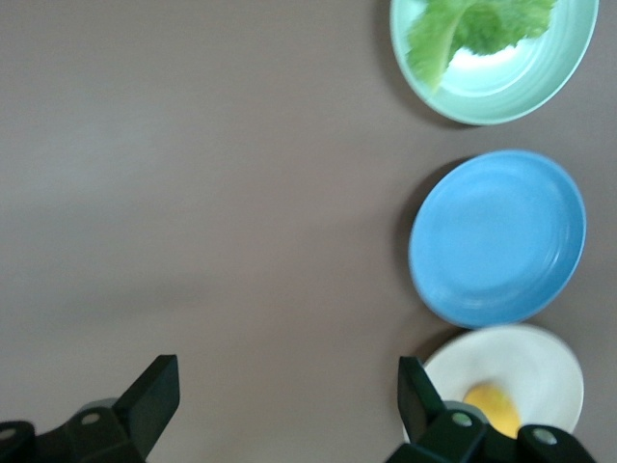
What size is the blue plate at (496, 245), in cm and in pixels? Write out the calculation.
Actual size ≈ 19.8 cm
Opposite edges: (410, 250), (585, 226)
Apparent size = sqrt((585 - 410)^2 + (250 - 226)^2) = 177 px
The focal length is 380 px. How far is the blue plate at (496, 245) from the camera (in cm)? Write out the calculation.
Depth = focal length * actual size / apparent size = 380 * 19.8 / 177 = 42.5 cm
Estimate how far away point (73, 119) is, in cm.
36.5
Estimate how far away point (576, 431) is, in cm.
50.8
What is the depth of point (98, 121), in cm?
36.7
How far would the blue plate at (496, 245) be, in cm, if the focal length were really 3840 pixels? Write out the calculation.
Depth = focal length * actual size / apparent size = 3840 * 19.8 / 177 = 429.6 cm
